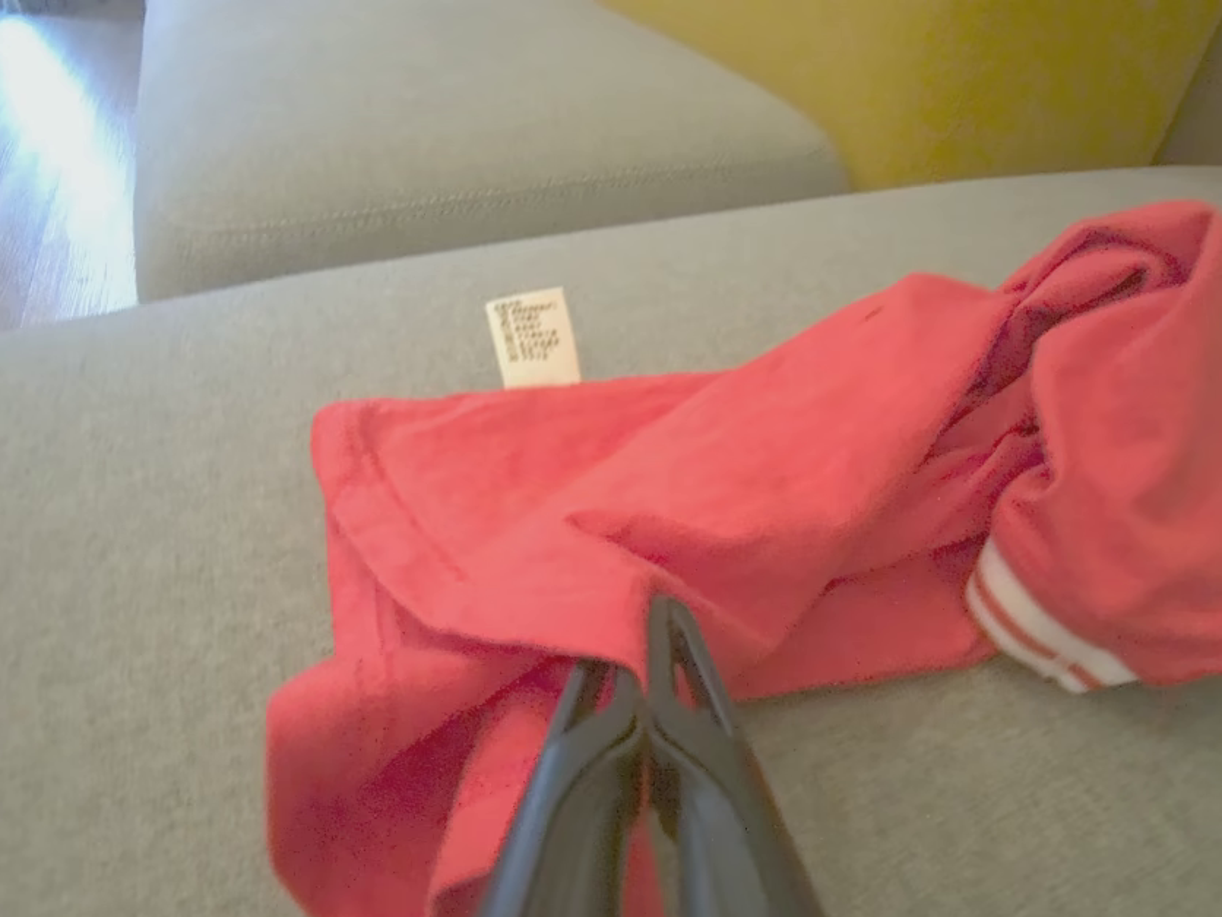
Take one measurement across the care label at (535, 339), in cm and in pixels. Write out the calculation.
Real size: about 2.5 cm
Edges: (494, 348), (571, 333)
Apparent size = sqrt((571 - 494)^2 + (348 - 333)^2) = 78 px
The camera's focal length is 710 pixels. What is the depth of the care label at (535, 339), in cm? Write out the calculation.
Depth = focal length * real size / apparent size = 710 * 2.5 / 78 = 22.8 cm
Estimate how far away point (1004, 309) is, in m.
0.183
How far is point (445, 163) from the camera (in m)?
0.489
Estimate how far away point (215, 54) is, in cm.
62.6
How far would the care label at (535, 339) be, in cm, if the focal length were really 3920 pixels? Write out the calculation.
Depth = focal length * real size / apparent size = 3920 * 2.5 / 78 = 125.6 cm
